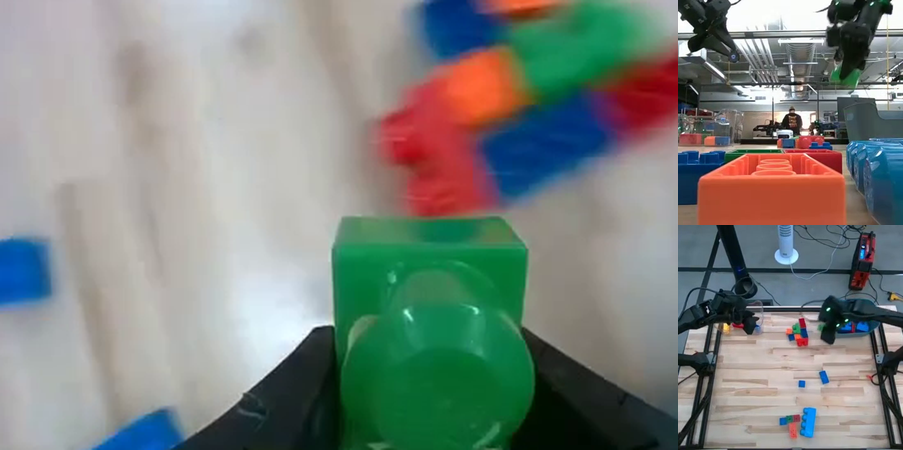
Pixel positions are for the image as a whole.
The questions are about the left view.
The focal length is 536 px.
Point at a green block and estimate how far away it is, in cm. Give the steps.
Pixel: (431, 367)
Edges: (341, 393), (534, 387)
Apparent size = sqrt((534 - 341)^2 + (393 - 387)^2) = 193 px
True size ≈ 2.7 cm
Depth = focal length * true size / apparent size = 536 * 2.7 / 193 = 7.5 cm
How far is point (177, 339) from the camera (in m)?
0.28
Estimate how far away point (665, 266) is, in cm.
26.4
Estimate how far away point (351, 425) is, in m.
0.08
